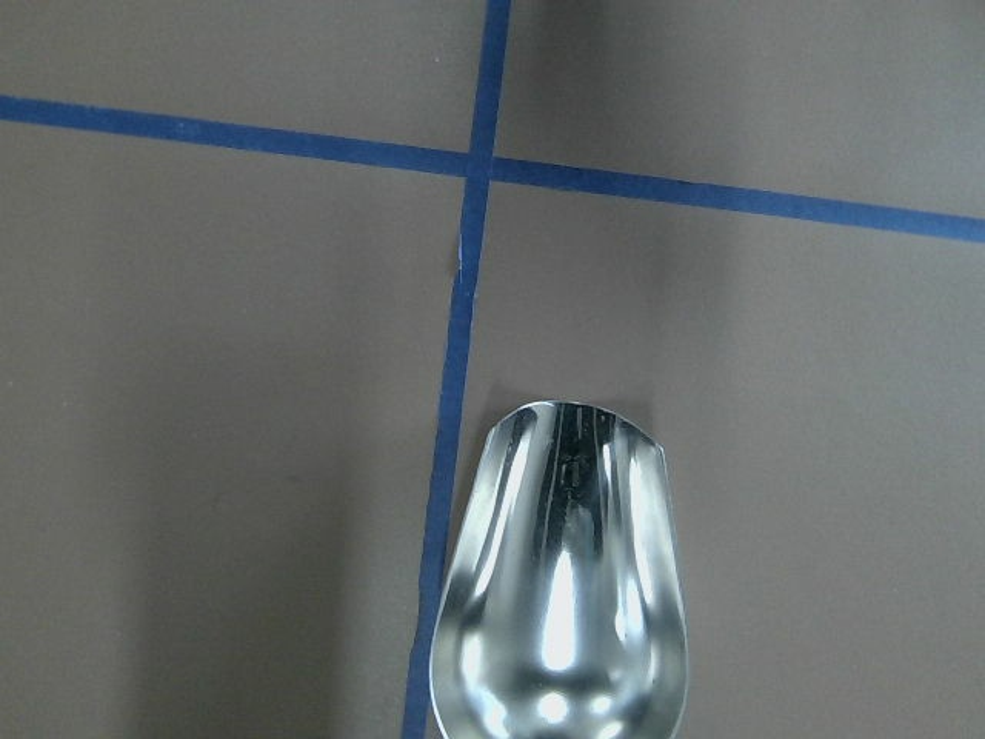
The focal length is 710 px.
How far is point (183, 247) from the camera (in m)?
0.30
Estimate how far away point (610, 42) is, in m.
0.31
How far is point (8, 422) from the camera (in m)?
0.29
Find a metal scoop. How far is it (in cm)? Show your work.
Position in the image: (562, 638)
Opposite edges: (450, 570), (676, 570)
Apparent span = 676 - 450 = 226 px
Actual span ≈ 9.5 cm
Depth = focal length · actual span / apparent span = 710 · 9.5 / 226 = 29.8 cm
